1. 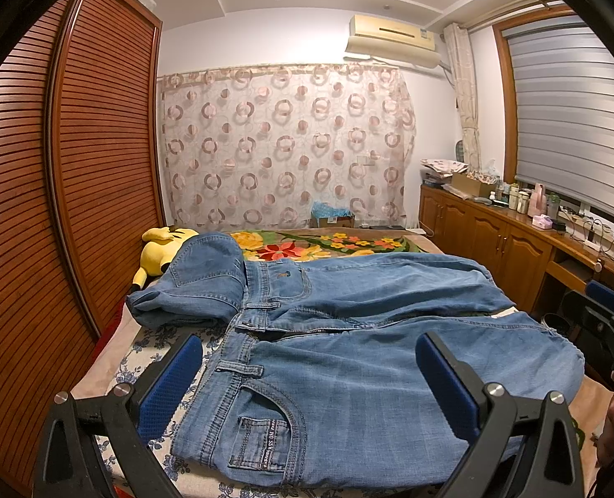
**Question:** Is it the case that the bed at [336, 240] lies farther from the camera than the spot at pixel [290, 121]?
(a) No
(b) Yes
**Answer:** a

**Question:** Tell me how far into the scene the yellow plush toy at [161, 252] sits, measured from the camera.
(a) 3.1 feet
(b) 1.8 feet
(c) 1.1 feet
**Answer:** a

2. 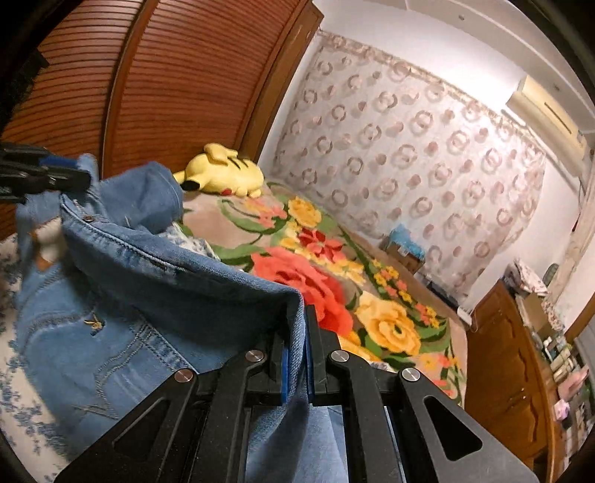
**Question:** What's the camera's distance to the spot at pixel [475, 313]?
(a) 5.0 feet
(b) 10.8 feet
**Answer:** a

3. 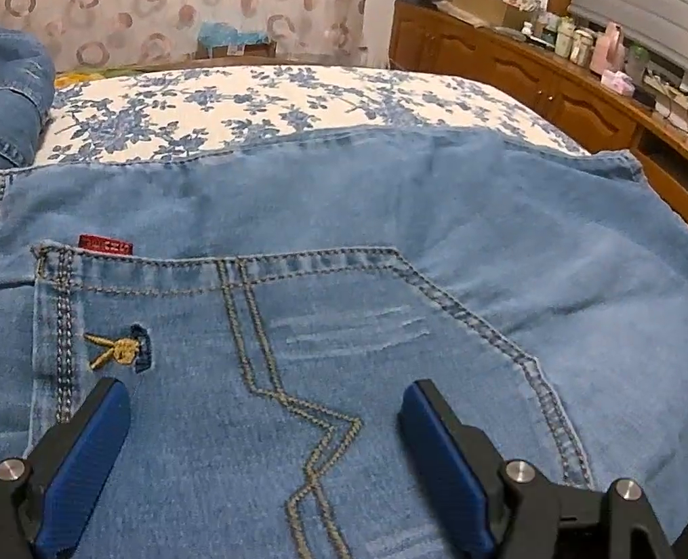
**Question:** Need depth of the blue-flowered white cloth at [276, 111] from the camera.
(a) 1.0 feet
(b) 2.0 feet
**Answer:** a

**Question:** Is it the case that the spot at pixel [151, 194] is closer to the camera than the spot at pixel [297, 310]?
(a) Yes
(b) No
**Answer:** b

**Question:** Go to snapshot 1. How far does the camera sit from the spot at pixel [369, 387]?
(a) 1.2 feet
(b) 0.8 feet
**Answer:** b

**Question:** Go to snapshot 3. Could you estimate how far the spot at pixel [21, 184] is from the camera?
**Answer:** 0.4 feet

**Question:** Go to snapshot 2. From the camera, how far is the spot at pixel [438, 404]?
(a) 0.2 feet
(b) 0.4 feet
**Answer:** a

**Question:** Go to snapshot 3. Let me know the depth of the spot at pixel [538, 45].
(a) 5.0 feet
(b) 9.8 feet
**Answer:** a

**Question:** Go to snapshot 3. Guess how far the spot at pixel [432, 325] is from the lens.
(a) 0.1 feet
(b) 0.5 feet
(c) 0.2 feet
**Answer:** b

